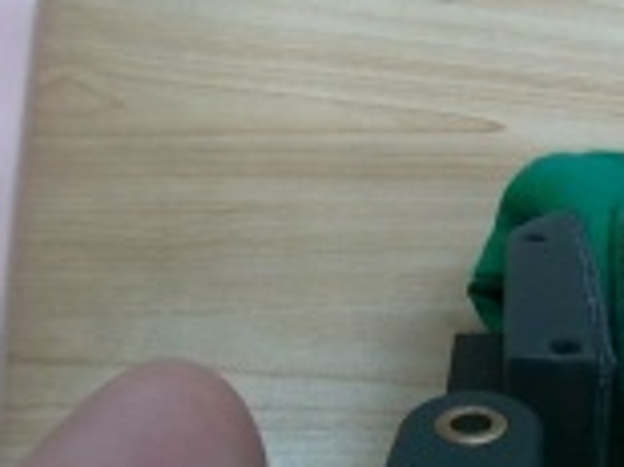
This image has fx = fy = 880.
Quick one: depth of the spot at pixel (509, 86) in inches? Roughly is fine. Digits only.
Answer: 9
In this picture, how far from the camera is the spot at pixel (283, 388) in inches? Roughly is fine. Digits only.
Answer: 7
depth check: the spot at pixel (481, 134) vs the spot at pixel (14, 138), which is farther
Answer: spot at pixel (481, 134)
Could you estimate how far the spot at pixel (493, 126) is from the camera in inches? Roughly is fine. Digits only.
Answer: 9
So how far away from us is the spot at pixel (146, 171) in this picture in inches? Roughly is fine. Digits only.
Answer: 8
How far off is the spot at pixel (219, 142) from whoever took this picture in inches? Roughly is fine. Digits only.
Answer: 8
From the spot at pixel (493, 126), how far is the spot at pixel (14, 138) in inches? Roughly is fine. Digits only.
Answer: 4
